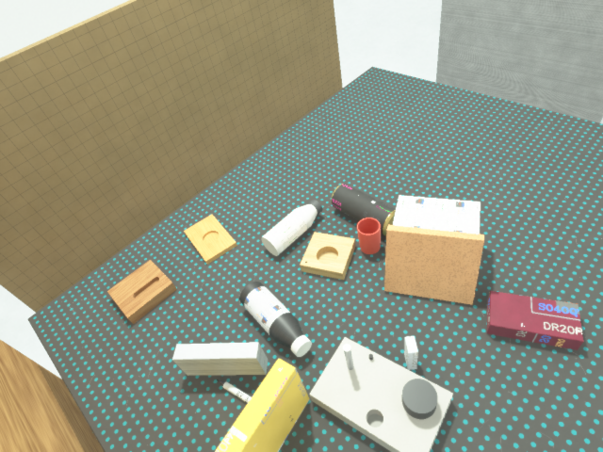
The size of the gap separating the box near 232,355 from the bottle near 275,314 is 24 mm.
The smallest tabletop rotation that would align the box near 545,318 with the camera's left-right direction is 18°.
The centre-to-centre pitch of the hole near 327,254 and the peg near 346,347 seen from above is 212 mm.
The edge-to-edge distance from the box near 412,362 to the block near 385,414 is 10 mm.
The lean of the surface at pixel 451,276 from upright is 19°.
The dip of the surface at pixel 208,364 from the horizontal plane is 90°.
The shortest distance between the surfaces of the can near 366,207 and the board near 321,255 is 38 mm.
